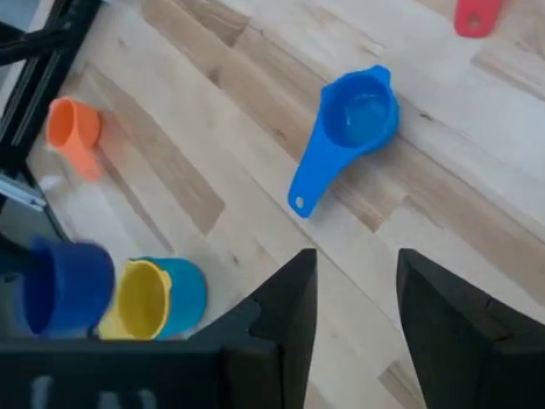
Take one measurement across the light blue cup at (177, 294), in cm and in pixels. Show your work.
True size: about 7.5 cm
Opposite edges: (170, 257), (185, 329)
Size in pixels = sqrt((185 - 170)^2 + (329 - 257)^2) = 74 px
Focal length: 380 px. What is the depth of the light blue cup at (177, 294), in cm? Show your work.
Distance from the camera = focal length * true size / size in pixels = 380 * 7.5 / 74 = 38.5 cm
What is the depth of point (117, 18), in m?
0.539
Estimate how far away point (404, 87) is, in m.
0.320
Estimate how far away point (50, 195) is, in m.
0.585
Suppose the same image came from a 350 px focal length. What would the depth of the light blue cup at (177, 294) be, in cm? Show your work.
Distance from the camera = focal length * true size / size in pixels = 350 * 7.5 / 74 = 35.5 cm
